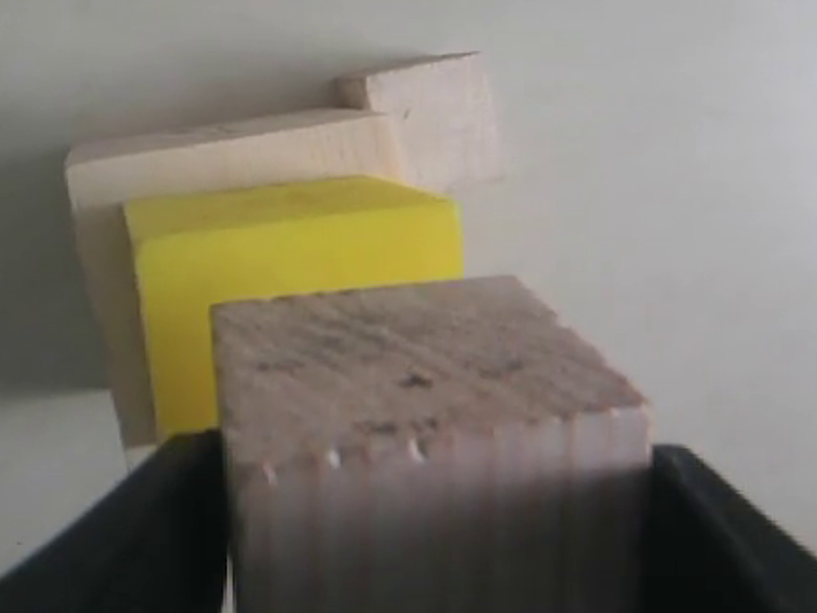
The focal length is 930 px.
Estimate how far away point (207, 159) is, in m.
0.218
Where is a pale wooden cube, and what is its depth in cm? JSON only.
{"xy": [435, 95], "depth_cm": 27.6}
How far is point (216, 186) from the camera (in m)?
0.221
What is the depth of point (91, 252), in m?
0.214
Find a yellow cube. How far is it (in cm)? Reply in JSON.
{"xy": [354, 231], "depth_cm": 17.2}
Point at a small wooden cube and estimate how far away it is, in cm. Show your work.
Position in the image: (439, 455)
Endpoints: (233, 542), (642, 507)
Size in pixels = sqrt((642 - 233)**2 + (542 - 507)**2) = 410 px
True size ~ 4.8 cm
Distance = focal length * true size / size in pixels = 930 * 4.8 / 410 = 10.9 cm
